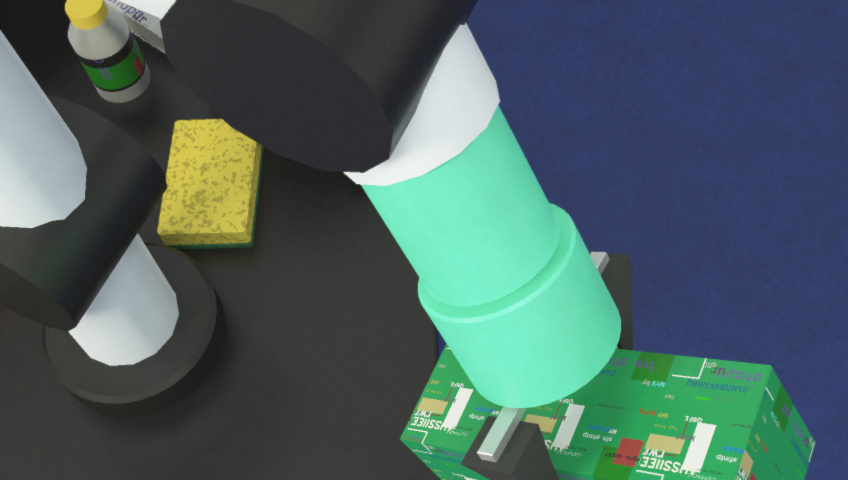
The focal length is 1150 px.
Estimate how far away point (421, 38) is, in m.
0.418
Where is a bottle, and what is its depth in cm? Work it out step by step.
Position in the image: (107, 50)
Endpoints: (80, 59), (131, 34)
Apparent size = sqrt((131 - 80)^2 + (59 - 34)^2) = 57 px
Physical size ≈ 4.6 cm
Depth = focal length * physical size / apparent size = 1150 * 4.6 / 57 = 92.8 cm
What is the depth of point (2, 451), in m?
0.823
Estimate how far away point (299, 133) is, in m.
0.449
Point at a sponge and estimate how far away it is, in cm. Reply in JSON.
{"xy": [210, 187], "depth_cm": 88.7}
